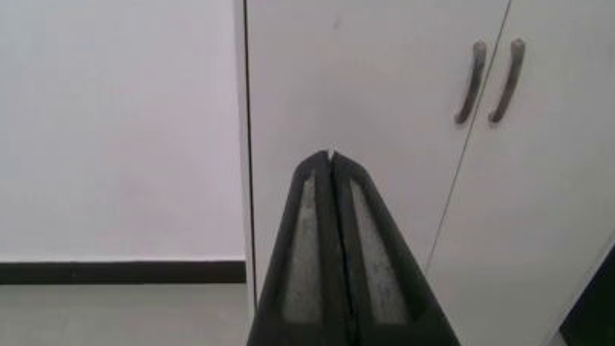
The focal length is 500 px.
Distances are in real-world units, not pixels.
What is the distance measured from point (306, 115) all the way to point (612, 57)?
0.923ft

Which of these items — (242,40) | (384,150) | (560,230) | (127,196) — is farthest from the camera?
(127,196)

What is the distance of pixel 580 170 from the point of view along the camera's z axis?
549 millimetres

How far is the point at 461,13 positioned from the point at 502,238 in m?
0.30

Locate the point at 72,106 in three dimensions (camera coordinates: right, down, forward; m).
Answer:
(-0.349, -0.098, 0.731)

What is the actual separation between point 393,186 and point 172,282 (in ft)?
2.00

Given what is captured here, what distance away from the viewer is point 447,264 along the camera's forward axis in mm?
640

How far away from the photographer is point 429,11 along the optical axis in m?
0.42

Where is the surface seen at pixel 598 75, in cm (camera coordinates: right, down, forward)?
(26.9, -8.9, 47.4)

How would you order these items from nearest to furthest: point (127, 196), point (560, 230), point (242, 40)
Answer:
point (242, 40) → point (560, 230) → point (127, 196)

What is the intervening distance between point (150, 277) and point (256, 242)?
491 millimetres

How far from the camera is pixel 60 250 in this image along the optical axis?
92.3 centimetres

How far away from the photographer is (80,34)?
66.5 cm

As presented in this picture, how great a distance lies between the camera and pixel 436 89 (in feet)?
1.54

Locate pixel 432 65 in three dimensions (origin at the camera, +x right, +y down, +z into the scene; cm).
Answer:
(11.0, -9.5, 45.3)

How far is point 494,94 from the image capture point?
48.0cm

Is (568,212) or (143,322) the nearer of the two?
(568,212)

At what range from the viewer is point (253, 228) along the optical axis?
560 mm

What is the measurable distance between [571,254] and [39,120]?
766mm

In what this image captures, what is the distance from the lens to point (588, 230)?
2.002 feet

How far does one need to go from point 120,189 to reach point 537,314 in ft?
2.24

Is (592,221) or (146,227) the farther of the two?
(146,227)
